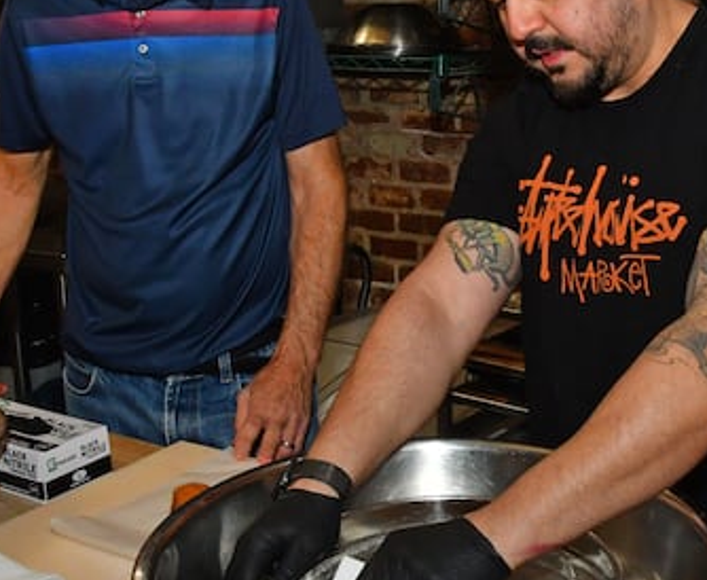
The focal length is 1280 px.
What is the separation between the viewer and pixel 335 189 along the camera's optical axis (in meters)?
2.09

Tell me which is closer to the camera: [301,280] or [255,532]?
[255,532]

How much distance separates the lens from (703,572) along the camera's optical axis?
1109 millimetres

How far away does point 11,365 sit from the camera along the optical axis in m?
3.47

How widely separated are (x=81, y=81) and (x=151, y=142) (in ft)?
0.53

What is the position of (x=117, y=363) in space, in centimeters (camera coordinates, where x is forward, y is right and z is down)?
(213, -39, 12)

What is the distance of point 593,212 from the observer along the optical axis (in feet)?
5.06

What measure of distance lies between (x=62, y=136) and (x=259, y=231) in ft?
1.19

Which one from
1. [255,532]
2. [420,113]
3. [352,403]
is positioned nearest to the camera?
[255,532]

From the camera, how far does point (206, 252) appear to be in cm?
206

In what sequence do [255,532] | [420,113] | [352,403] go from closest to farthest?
[255,532] < [352,403] < [420,113]

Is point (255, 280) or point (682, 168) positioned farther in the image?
point (255, 280)

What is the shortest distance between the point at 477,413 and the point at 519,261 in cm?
135

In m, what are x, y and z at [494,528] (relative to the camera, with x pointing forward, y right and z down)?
(1.12, 0.12, 0.20)

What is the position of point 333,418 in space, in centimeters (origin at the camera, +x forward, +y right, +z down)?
(144, -2, 14)

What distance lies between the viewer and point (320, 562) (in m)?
1.24

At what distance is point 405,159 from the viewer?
11.2 feet

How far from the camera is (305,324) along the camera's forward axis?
2001mm

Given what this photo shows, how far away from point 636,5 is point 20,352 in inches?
94.2

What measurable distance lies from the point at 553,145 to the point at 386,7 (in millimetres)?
1529

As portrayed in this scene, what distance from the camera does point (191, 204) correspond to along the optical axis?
2.05 meters

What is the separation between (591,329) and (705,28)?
0.39 meters

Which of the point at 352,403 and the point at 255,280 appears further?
the point at 255,280
